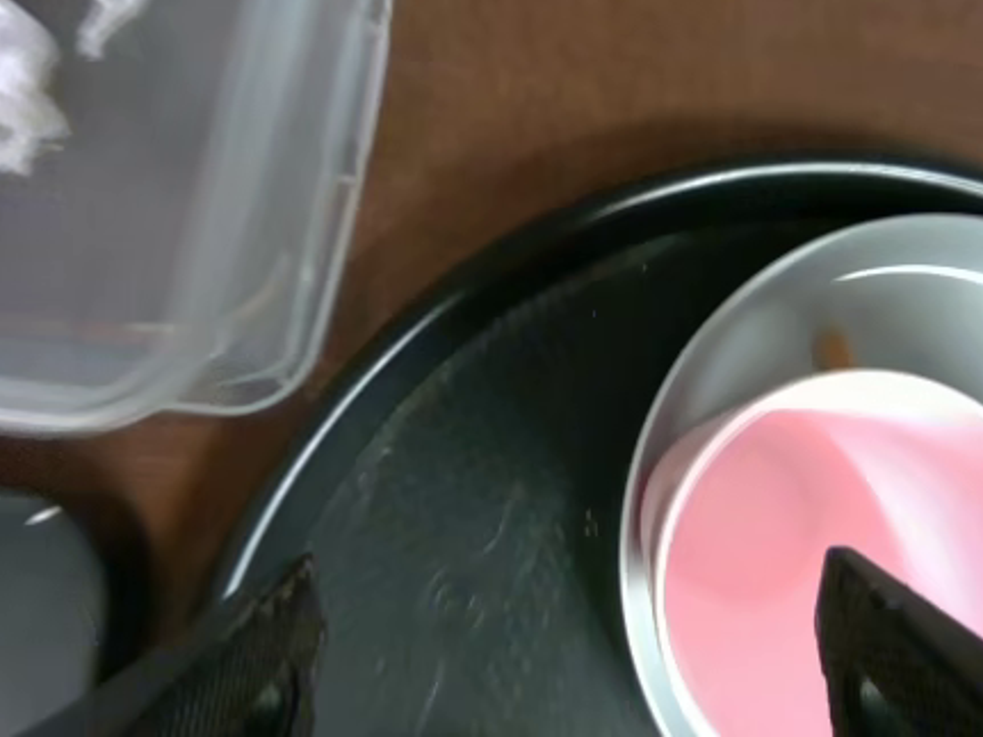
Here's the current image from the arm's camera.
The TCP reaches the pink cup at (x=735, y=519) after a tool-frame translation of 4.5 centimetres right, 6.7 centimetres down and 9.3 centimetres forward.
